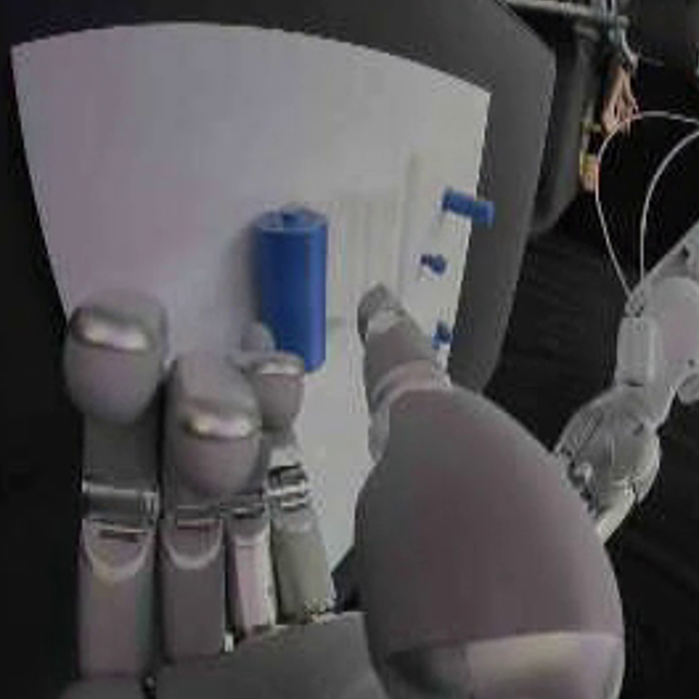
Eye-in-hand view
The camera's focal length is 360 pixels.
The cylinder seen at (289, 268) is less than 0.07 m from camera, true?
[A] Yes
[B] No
B

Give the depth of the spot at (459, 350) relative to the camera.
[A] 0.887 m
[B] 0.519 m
B

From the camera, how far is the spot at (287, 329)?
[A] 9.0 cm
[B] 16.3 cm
B

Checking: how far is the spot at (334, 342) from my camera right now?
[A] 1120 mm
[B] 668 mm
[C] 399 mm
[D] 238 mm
D

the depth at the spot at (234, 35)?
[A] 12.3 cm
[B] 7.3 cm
A

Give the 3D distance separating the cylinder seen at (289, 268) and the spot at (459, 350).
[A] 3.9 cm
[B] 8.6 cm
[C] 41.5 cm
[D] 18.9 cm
C

